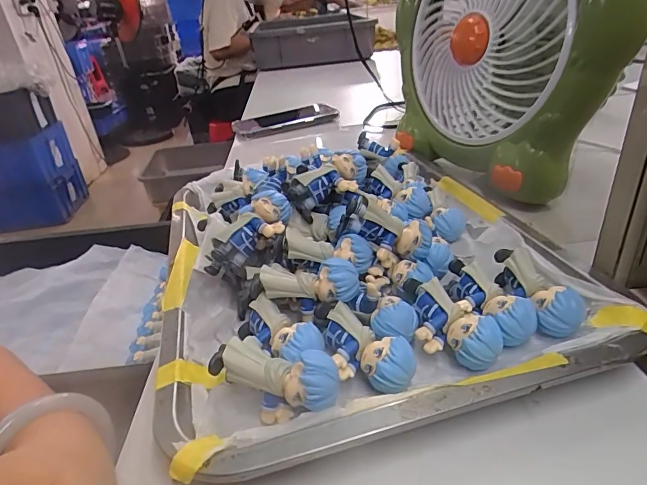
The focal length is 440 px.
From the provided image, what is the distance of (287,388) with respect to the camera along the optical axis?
204 mm

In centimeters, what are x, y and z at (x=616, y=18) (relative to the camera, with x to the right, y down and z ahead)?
(19.9, -15.2, 29.8)

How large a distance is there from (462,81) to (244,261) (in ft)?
0.927

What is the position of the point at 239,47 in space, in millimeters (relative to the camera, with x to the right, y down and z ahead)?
(-330, -765, 1727)

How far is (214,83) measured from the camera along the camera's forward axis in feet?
6.731

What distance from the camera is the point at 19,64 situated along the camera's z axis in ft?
7.373

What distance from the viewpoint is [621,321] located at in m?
0.227

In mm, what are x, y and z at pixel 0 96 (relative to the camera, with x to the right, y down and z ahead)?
(-1623, -734, 2211)

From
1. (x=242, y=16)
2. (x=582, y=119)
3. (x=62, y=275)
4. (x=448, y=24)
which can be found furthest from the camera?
(x=242, y=16)

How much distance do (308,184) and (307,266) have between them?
0.201 feet

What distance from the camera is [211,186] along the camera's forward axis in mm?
461

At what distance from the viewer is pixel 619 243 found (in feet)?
0.835

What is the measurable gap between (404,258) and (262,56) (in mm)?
1202

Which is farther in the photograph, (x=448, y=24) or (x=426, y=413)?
(x=448, y=24)

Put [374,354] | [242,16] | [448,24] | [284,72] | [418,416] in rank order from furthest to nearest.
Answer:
[242,16] → [284,72] → [448,24] → [374,354] → [418,416]

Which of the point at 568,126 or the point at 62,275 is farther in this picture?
the point at 62,275

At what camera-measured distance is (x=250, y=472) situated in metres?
0.176

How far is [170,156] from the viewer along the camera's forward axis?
1854 mm

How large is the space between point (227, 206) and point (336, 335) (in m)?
0.203

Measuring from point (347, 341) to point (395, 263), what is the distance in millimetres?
74

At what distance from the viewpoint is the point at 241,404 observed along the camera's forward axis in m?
0.226

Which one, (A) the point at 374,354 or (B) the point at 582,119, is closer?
(A) the point at 374,354

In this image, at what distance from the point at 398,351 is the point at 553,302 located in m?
0.092
